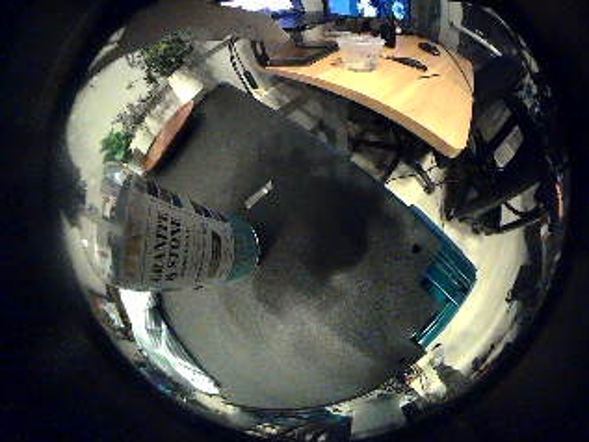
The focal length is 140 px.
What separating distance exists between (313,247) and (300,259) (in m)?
0.017

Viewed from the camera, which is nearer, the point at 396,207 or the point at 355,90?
the point at 396,207

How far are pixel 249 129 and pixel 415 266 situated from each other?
300 millimetres

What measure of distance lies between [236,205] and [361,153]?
105.2 centimetres

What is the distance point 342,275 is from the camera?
123 millimetres

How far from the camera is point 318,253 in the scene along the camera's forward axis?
0.438ft

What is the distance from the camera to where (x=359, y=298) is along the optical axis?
0.114 meters

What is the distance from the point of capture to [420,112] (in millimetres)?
121

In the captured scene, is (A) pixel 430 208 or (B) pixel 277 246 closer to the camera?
(B) pixel 277 246

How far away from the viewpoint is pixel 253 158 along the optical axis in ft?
0.605

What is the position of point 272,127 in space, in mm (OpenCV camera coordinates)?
(-40, -146, 190)

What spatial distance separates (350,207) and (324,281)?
7.6 cm

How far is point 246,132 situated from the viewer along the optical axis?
0.206 metres

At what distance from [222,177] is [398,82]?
393 millimetres

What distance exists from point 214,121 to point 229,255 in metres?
0.334

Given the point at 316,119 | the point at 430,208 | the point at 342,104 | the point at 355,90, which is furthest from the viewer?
the point at 316,119

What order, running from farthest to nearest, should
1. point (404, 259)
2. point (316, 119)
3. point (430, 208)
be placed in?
point (316, 119) → point (430, 208) → point (404, 259)

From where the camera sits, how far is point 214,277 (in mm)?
94

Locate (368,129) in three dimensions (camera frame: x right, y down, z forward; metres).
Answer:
(0.612, -0.741, 0.880)

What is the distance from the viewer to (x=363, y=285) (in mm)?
115

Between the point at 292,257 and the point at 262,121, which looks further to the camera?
the point at 262,121

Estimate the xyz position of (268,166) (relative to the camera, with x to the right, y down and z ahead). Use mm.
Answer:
(-36, -70, 173)

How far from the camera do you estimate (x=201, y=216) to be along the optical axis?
0.088 metres
